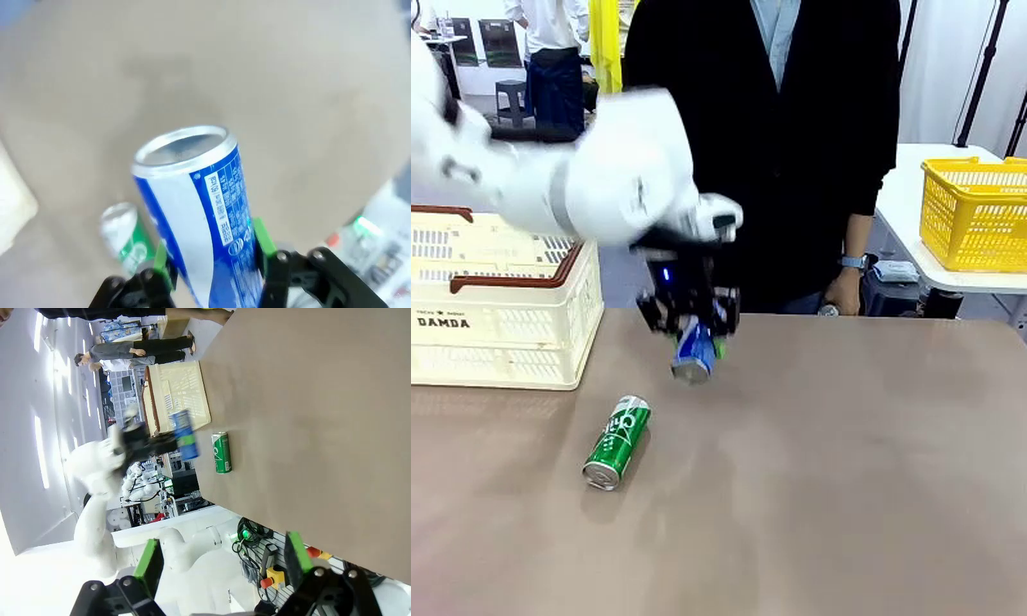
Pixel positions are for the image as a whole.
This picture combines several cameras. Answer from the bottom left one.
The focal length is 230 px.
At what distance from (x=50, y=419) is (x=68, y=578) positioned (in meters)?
2.943

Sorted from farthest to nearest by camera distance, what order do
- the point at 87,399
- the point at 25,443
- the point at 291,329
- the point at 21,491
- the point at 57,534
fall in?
the point at 87,399, the point at 57,534, the point at 25,443, the point at 21,491, the point at 291,329

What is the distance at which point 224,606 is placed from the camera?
2.047 m

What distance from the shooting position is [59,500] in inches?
118.81

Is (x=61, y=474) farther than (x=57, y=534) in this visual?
Yes

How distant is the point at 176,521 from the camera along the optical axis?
1.957 metres

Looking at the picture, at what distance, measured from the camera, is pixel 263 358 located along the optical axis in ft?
1.479

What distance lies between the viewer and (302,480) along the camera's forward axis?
42.2 cm

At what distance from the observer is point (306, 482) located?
41.2cm

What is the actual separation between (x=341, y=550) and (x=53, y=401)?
463.8 centimetres

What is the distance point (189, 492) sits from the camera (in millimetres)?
3617

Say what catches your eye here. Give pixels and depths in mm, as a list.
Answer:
- DAMDA basket (176,398): 794 mm
- green can (221,452): 723 mm
- blue-and-white can (185,435): 582 mm

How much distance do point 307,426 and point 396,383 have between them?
191 mm

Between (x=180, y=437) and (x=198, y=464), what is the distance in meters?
0.571

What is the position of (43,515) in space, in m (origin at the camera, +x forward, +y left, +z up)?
(2.377, 2.091, -0.608)

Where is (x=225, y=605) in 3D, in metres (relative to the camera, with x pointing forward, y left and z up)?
(2.050, -0.170, -1.385)

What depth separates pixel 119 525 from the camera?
5.419 metres

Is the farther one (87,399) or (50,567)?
(87,399)
